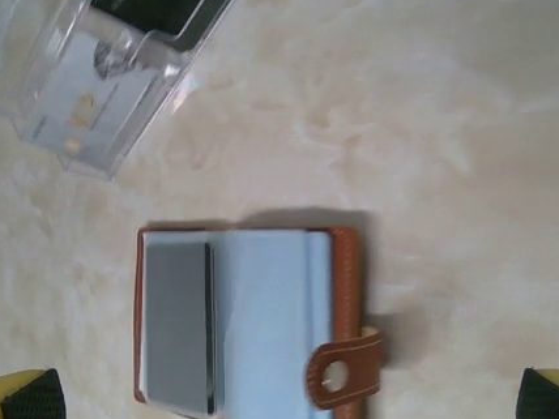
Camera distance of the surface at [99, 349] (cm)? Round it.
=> 35 cm.
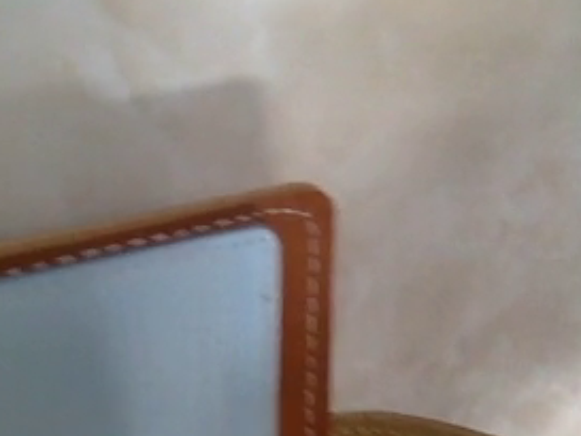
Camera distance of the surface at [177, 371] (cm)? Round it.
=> 10 cm.
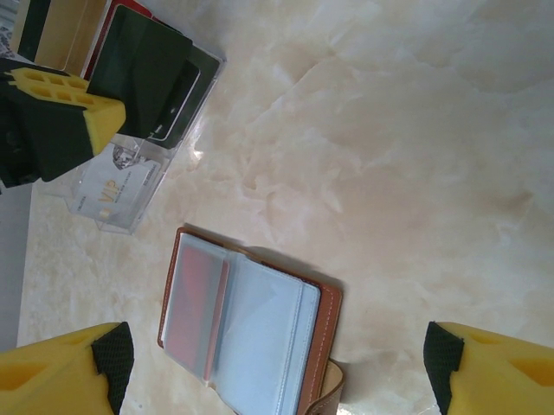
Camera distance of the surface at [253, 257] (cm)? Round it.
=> 23 cm.
